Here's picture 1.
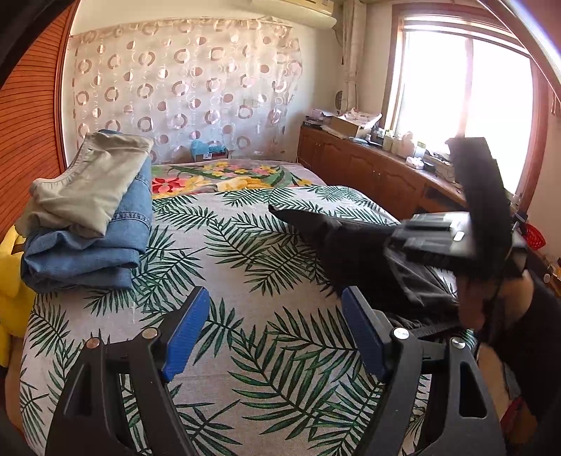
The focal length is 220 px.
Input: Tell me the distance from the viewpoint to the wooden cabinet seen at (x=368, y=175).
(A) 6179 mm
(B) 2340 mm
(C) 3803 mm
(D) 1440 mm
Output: (D) 1440 mm
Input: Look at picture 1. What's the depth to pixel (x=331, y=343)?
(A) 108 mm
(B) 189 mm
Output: (B) 189 mm
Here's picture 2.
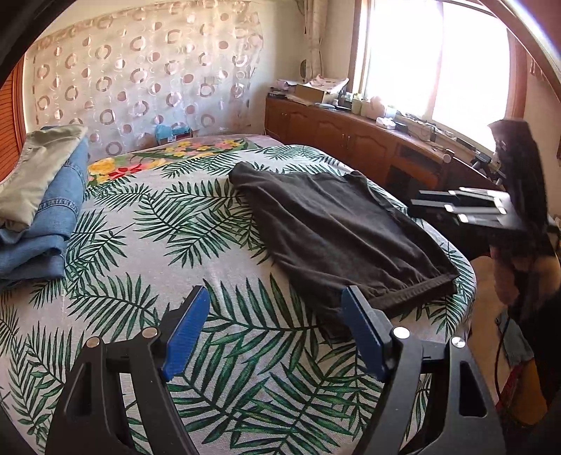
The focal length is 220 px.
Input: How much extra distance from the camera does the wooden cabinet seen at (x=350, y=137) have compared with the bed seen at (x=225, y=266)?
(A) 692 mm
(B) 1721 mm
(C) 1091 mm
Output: (C) 1091 mm
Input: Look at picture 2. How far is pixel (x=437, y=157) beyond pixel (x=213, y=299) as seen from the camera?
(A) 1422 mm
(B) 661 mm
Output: (B) 661 mm
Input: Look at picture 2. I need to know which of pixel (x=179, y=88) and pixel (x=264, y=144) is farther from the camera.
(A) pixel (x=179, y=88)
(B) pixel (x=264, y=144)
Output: (A) pixel (x=179, y=88)
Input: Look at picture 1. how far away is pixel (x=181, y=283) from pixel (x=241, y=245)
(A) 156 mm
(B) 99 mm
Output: (B) 99 mm
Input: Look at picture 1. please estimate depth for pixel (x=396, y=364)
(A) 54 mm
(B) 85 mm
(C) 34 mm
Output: (A) 54 mm
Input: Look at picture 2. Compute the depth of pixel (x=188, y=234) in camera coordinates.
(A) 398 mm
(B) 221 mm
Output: (B) 221 mm
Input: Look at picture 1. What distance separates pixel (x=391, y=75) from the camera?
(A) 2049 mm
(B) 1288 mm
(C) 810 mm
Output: (B) 1288 mm
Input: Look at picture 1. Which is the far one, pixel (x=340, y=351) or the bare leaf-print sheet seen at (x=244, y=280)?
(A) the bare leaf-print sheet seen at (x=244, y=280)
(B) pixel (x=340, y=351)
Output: (A) the bare leaf-print sheet seen at (x=244, y=280)
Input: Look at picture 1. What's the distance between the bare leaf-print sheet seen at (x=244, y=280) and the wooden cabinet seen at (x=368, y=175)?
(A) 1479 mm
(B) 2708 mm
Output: (A) 1479 mm
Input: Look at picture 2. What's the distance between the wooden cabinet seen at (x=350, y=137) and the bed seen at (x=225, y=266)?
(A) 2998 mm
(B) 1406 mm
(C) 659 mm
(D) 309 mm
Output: (B) 1406 mm
